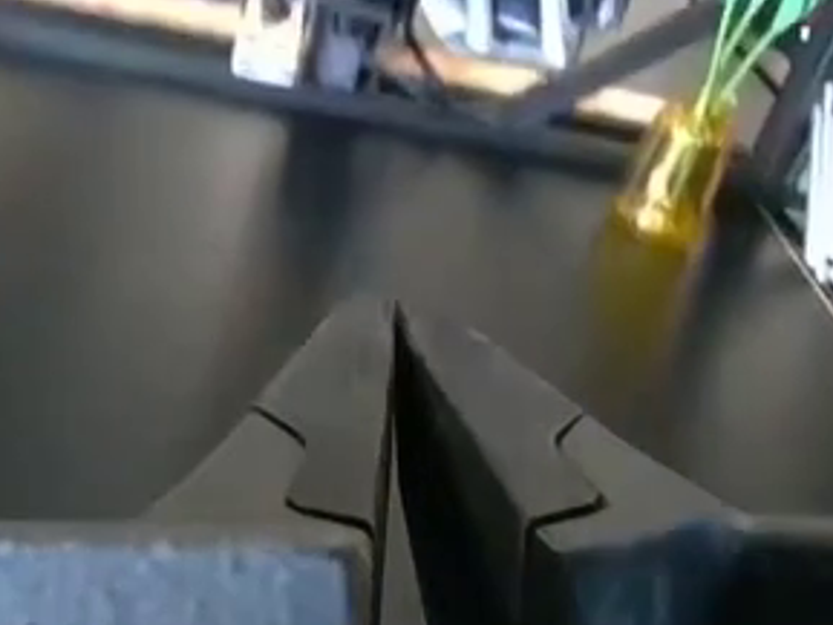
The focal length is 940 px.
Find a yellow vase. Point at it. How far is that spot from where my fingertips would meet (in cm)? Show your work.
Where the fingertips would meet: pixel (398, 344), depth ≈ 11.0 cm
Yellow vase: pixel (681, 162), depth ≈ 64.1 cm
Forward = object depth - fingertip depth = 64.1 - 11.0 = 53.1 cm
Right of the fingertips ≈ 24.4 cm
Down from the fingertips ≈ -3.2 cm
Distance = √(forward² + right² + down²) = √(53.1² + 24.4² + (-3.2)²) = 58.5 cm
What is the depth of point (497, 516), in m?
0.07
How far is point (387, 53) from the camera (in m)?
0.75
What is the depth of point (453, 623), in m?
0.08
